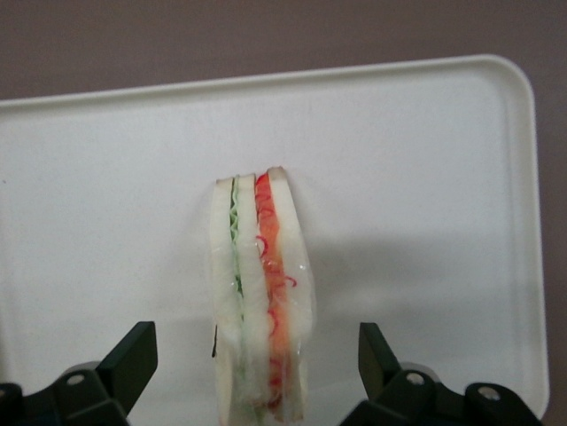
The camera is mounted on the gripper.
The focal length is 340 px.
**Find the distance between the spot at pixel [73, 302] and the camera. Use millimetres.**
The range from the camera to the spot at pixel [73, 302] is 233 mm.

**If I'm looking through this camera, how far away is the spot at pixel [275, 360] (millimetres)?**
The camera sees the spot at pixel [275, 360] at a depth of 156 mm.

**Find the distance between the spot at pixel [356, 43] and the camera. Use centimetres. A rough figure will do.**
The spot at pixel [356, 43] is at a depth of 23 cm.

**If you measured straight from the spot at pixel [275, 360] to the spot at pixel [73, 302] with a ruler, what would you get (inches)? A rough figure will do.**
The distance separating the spot at pixel [275, 360] and the spot at pixel [73, 302] is roughly 6 in.

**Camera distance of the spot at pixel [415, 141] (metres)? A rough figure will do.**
Relative to the camera, the spot at pixel [415, 141] sits at a depth of 0.23 m.

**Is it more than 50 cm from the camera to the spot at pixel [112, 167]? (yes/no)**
no

